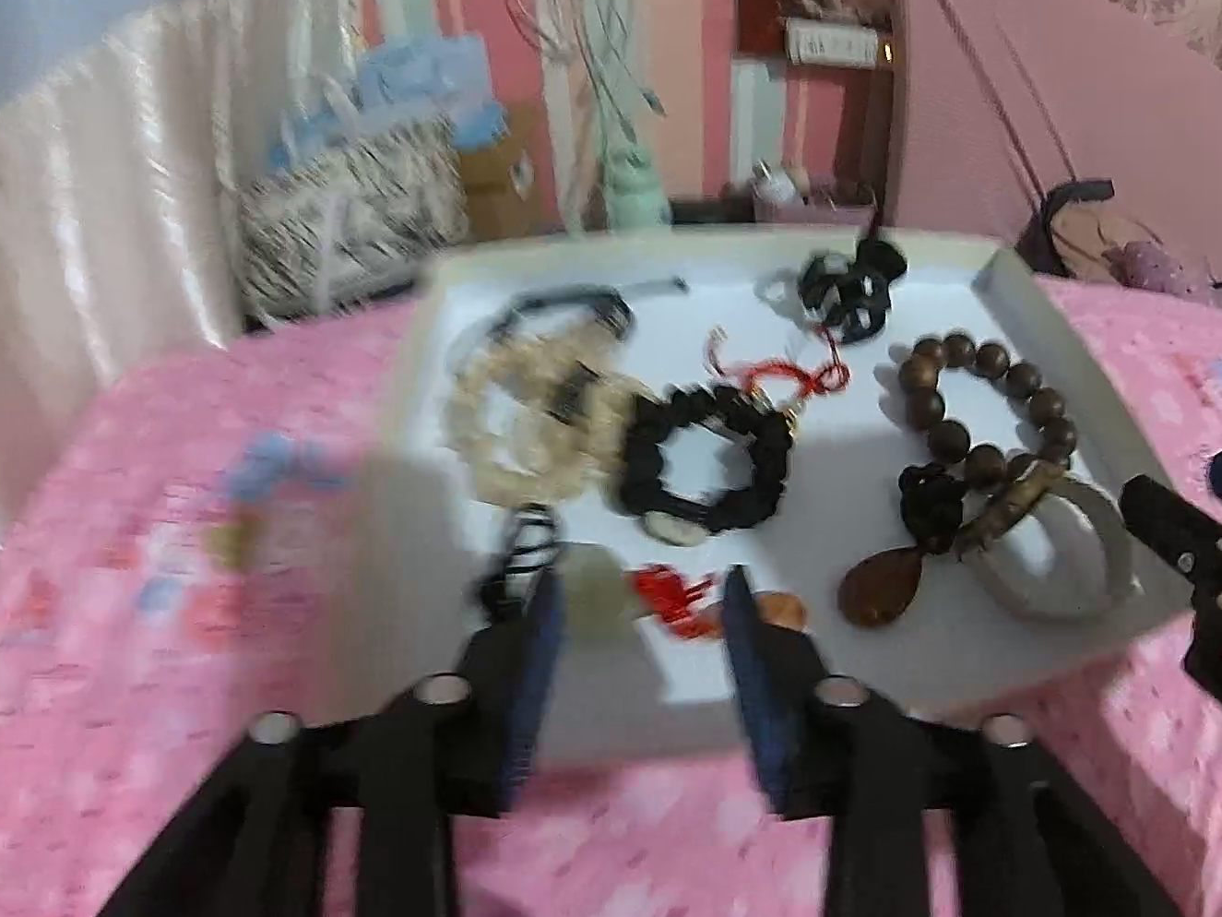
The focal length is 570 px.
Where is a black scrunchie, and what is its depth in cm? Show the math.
Position in the image: (651, 425)
Endpoints: (624, 437), (786, 474)
Size in pixels = √((786 − 624)² + (474 − 437)²) = 166 px
Physical size ≈ 6.1 cm
Depth = focal length × physical size / size in pixels = 570 × 6.1 / 166 = 20.9 cm
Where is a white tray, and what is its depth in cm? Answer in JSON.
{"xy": [646, 696], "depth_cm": 16.8}
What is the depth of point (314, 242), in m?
0.455
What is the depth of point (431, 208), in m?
0.487
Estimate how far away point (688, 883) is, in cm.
12.8
